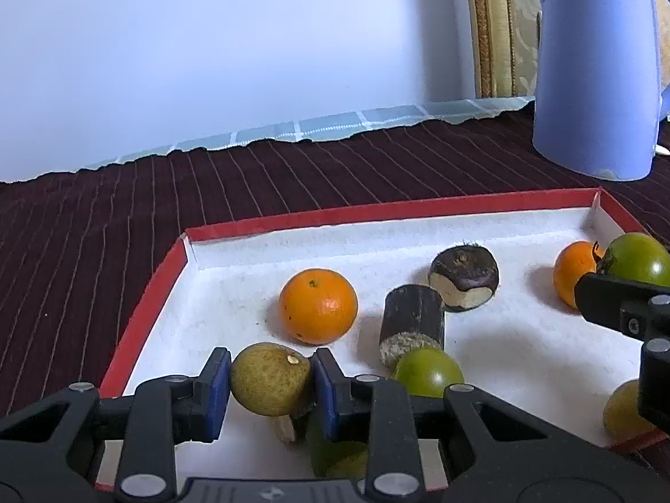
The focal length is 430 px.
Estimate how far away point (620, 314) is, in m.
0.106
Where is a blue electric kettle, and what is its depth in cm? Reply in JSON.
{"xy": [602, 101], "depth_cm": 30.2}
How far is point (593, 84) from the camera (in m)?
0.301
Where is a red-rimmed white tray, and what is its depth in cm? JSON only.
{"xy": [522, 345], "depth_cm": 20.0}
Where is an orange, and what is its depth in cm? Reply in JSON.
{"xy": [318, 304], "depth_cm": 22.1}
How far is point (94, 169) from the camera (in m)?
0.591
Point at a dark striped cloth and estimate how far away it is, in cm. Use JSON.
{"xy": [23, 309], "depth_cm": 31.8}
